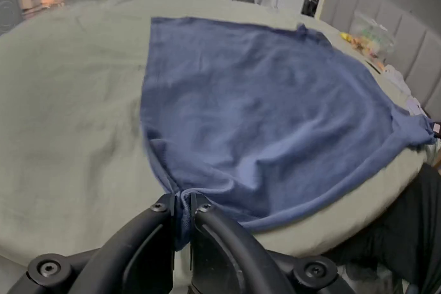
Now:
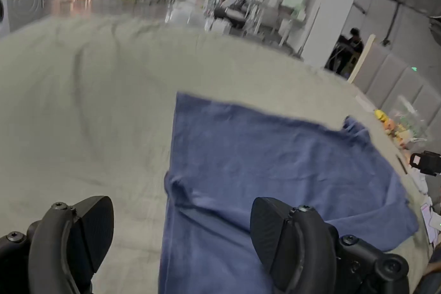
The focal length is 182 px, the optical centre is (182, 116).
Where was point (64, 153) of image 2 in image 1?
[81, 51]
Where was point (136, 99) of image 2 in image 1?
[122, 27]
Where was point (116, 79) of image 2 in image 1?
[107, 23]
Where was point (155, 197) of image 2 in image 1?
[138, 52]
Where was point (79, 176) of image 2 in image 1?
[92, 54]
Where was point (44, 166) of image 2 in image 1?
[68, 58]
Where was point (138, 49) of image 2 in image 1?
[119, 10]
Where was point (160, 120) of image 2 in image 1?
[139, 30]
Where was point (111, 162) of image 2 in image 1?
[111, 47]
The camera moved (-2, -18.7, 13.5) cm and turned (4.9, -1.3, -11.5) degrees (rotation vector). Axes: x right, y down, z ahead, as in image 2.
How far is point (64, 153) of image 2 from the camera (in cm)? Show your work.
Same point in image 1: (81, 51)
Lens distortion: too large to triangulate
Depth by eye ≈ 19.3 cm
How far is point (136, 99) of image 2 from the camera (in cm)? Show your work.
Same point in image 1: (122, 27)
Lens distortion: too large to triangulate
Depth by eye ≈ 29.6 cm
